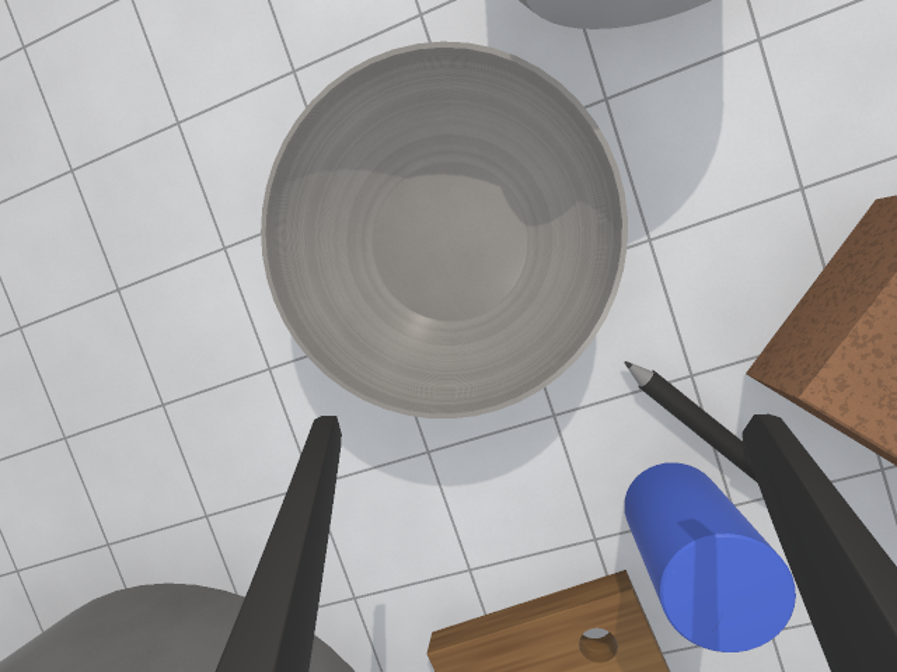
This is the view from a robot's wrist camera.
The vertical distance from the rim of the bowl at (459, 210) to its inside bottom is 30 mm.
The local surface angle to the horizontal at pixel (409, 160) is 32 degrees.
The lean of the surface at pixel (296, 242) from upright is 37 degrees.
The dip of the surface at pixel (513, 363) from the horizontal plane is 47 degrees.
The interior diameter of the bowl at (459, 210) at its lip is 112 mm.
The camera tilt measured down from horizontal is 79 degrees.
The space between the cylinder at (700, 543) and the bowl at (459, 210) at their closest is 53 mm.
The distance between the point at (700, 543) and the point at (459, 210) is 130 mm.
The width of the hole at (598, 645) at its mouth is 14 mm.
